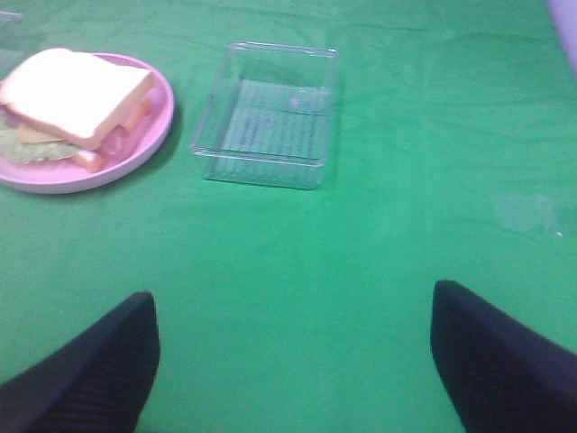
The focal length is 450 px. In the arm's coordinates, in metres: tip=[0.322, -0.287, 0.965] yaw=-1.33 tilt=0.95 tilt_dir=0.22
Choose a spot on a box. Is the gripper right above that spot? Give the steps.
Box: pixel (263, 131)
Where the gripper would land: (270, 431)
Error right in the image ≈ -0.011 m
Error up in the image ≈ 0.308 m
Image right, in the arm's axes = (cos(yaw), sin(yaw)) = (cos(-1.33), sin(-1.33)) = (0.238, -0.971)
Image up, in the arm's axes = (-sin(yaw), cos(yaw)) = (0.971, 0.238)
Move = error right × image right + error up × image up = -0.011 × (0.238, -0.971) + 0.308 × (0.971, 0.238) = (0.296, 0.084) m
New position = tip + move = (0.322, -0.287) + (0.296, 0.084) = (0.618, -0.203) m
Length of the move = √(0.296² + 0.084²) = 0.308 m
Lined up (within 0.02 m)? 0.308 ≥ 0.02, so no
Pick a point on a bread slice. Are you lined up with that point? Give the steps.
Bread slice: pixel (70, 95)
Where the gripper would land: (270, 431)
Error right in the image ≈ -0.205 m
Error up in the image ≈ 0.304 m
Image right, in the arm's axes = (cos(yaw), sin(yaw)) = (cos(-1.33), sin(-1.33)) = (0.238, -0.971)
Image up, in the arm's axes = (-sin(yaw), cos(yaw)) = (0.971, 0.238)
Move = error right × image right + error up × image up = -0.205 × (0.238, -0.971) + 0.304 × (0.971, 0.238) = (0.246, 0.271) m
New position = tip + move = (0.322, -0.287) + (0.246, 0.271) = (0.568, -0.016) m
Length of the move = √(0.246² + 0.271²) = 0.366 m
Lined up (within 0.02 m)? 0.366 ≥ 0.02, so no
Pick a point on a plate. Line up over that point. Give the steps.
Plate: pixel (47, 176)
Where the gripper would land: (270, 431)
Error right in the image ≈ -0.222 m
Error up in the image ≈ 0.229 m
Image right, in the arm's axes = (cos(yaw), sin(yaw)) = (cos(-1.33), sin(-1.33)) = (0.238, -0.971)
Image up, in the arm's axes = (-sin(yaw), cos(yaw)) = (0.971, 0.238)
Move = error right × image right + error up × image up = -0.222 × (0.238, -0.971) + 0.229 × (0.971, 0.238) = (0.170, 0.270) m
New position = tip + move = (0.322, -0.287) + (0.170, 0.270) = (0.492, -0.017) m
Length of the move = √(0.170² + 0.270²) = 0.319 m
Lined up before moving (within 0.02 m)? 0.319 ≥ 0.02, so no
